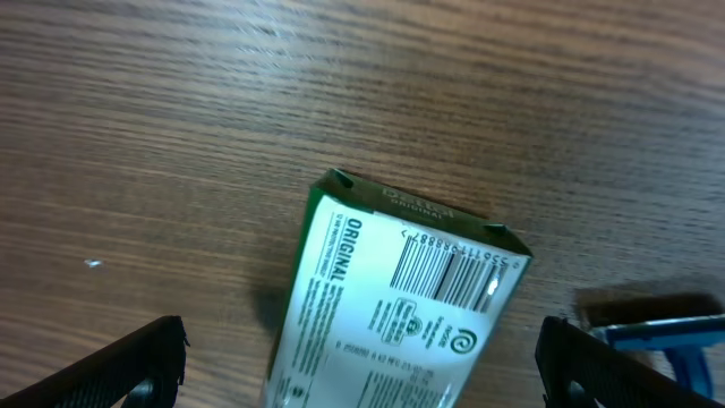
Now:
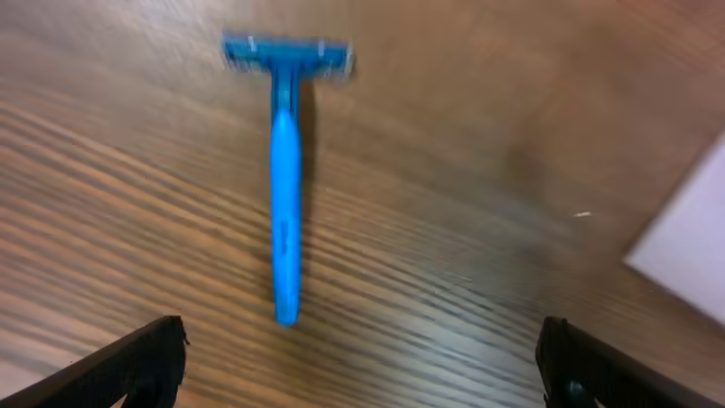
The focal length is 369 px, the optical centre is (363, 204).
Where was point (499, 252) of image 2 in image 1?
out of view
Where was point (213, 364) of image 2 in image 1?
out of view
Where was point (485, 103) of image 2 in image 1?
out of view
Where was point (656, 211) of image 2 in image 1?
out of view
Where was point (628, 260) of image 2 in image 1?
out of view
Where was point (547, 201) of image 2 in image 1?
out of view
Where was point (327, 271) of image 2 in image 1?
out of view
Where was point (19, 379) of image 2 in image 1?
out of view
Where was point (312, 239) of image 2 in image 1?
out of view
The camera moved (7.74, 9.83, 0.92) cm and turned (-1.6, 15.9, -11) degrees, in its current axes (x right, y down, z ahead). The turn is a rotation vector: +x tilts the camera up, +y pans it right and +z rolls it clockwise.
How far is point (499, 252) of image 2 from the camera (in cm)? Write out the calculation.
In image 1: out of view, so can't triangulate
Estimated depth ≈ 16.7 cm
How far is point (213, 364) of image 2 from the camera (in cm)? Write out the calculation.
In image 1: out of view, so can't triangulate
Estimated depth ≈ 17.2 cm
